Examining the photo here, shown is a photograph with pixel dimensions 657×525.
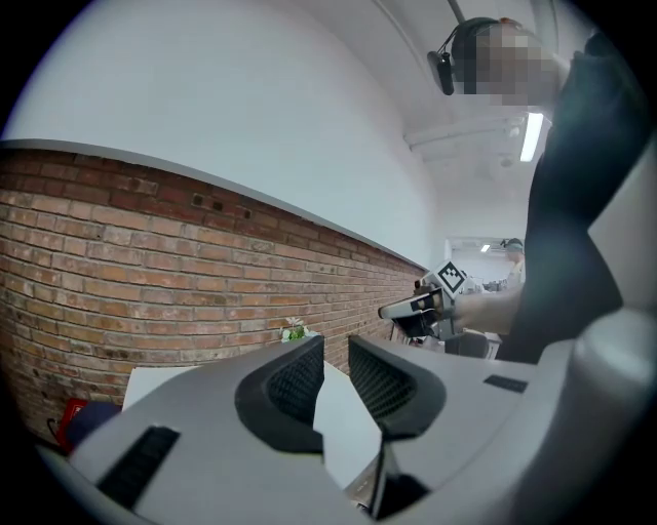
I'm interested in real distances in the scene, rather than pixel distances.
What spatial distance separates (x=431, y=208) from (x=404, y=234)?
1.65m

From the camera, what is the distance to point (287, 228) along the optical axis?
710 millimetres

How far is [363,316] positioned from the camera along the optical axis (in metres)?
1.26

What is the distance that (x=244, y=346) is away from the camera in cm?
58.2

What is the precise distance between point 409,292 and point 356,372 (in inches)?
94.32

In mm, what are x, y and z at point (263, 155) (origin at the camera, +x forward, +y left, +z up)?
(451, 240, 373)

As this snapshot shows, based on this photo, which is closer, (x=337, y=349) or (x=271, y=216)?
(x=271, y=216)

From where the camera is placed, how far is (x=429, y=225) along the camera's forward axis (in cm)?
229.8

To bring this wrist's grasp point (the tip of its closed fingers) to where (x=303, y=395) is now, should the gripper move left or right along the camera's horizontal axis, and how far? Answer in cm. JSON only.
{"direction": "left", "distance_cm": 2.7}

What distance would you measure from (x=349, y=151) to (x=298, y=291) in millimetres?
831

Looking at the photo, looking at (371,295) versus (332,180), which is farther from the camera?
(371,295)

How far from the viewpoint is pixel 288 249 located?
72.4 centimetres

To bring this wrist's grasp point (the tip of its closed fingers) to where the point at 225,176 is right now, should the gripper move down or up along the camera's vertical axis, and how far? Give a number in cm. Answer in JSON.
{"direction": "up", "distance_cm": 31.3}

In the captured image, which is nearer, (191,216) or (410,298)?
(410,298)

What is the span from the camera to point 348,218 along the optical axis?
80.1 centimetres

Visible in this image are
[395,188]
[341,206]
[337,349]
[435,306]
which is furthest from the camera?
[395,188]

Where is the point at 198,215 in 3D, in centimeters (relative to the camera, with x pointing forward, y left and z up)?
(43.9, 47.5, 16.5)

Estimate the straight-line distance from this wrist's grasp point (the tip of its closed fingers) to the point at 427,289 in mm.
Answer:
263

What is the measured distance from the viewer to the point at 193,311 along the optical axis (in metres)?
0.44

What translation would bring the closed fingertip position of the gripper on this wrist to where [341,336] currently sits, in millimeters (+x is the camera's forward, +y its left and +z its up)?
(952, -59, -493)

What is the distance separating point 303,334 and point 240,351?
0.29 meters

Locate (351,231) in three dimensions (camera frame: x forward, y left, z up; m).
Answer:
(0.841, -0.107, 0.171)

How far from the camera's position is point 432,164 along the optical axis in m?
2.10

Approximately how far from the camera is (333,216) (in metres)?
0.72

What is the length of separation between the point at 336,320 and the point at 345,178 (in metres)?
0.87

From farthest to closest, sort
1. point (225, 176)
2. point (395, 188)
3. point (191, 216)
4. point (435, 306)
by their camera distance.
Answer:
1. point (395, 188)
2. point (191, 216)
3. point (225, 176)
4. point (435, 306)

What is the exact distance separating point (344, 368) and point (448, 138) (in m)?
2.54
